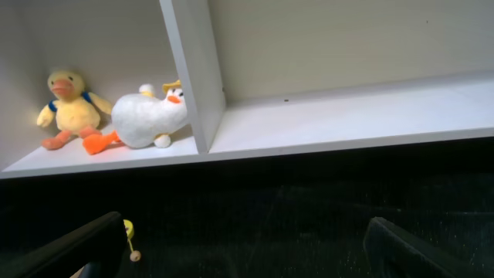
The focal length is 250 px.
> If the image were rotated by four quarter turns, would the white plush duck at <148, 118> sit on the right or left?
left
> Scanning the image from left to right, would you reach the white plush duck at <148, 118> after or before the gripper?
before
> Suppose another picture is butted against this photo's left edge. Is the yellow plush duck at <78, 116> nearer that shared border than the opposite edge?
yes
> Starting from the centre of the picture, which direction leads toward the yellow plush duck at <78, 116>, right or left?
left
